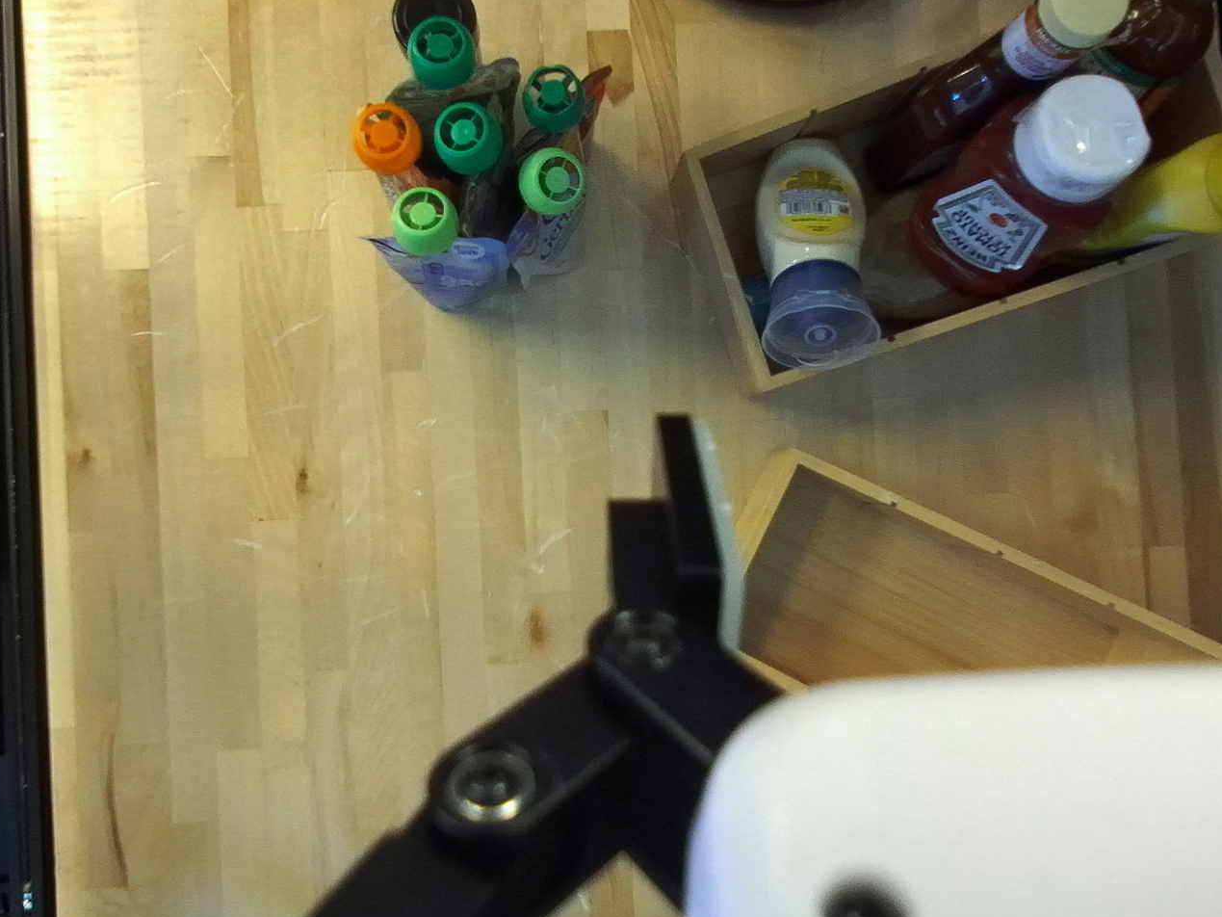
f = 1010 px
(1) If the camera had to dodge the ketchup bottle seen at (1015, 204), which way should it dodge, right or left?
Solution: Left.
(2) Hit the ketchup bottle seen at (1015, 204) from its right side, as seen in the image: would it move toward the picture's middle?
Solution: Yes.
